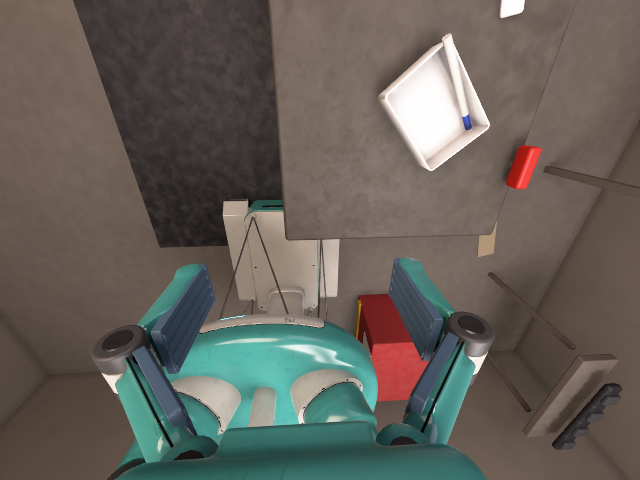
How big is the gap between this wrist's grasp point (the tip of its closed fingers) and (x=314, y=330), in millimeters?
432

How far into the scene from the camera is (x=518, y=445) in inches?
51.75

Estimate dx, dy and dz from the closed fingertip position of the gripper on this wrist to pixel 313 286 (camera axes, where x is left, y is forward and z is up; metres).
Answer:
(0.021, 1.034, -0.198)

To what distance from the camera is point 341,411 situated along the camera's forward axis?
47.0 centimetres

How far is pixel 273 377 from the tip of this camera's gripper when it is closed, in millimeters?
495

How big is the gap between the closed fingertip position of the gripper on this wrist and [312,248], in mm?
937

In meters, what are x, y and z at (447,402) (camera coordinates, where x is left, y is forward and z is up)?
(-0.037, 0.072, -0.047)

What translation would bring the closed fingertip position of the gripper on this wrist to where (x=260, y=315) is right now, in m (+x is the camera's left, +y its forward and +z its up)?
(0.123, 0.418, -0.147)

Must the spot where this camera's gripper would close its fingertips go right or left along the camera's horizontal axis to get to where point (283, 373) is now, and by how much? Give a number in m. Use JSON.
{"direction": "left", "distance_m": 0.069}

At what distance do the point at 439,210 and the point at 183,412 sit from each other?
74.1 cm

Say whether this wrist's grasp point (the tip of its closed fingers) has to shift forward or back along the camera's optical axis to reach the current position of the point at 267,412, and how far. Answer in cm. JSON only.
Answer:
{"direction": "forward", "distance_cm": 37.1}

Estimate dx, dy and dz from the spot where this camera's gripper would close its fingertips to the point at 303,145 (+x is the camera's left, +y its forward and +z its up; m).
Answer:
(0.030, 0.459, 0.247)

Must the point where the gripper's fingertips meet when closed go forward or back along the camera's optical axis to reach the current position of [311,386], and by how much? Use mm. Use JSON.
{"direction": "forward", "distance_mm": 374}

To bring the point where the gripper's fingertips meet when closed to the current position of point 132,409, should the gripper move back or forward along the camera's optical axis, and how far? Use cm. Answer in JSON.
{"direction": "back", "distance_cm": 6.3}

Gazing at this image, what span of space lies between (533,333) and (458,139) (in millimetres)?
1769

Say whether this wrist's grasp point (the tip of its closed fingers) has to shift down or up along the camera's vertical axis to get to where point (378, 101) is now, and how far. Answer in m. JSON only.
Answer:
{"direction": "up", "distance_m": 0.329}

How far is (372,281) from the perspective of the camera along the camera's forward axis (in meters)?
1.45

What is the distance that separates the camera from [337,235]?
0.71 meters

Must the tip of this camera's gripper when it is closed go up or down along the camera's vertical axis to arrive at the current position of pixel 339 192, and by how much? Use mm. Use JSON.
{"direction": "up", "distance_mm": 146}

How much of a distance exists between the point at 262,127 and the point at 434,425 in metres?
1.13
